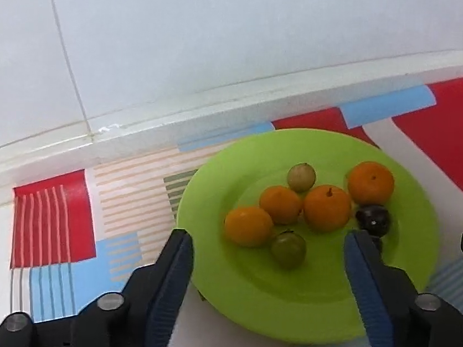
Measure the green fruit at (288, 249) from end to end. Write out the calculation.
True size: about 2.6 cm
Opposite edges: (276, 262), (301, 237)
Size in pixels = sqrt((301 - 276)^2 + (262 - 237)^2) = 35 px
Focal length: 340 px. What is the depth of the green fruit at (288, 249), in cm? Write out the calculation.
Depth = focal length * true size / size in pixels = 340 * 2.6 / 35 = 25.3 cm
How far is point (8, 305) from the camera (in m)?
0.195
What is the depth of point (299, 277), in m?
0.247
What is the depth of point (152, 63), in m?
0.296
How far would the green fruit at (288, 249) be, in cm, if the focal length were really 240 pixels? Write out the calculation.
Depth = focal length * true size / size in pixels = 240 * 2.6 / 35 = 17.8 cm
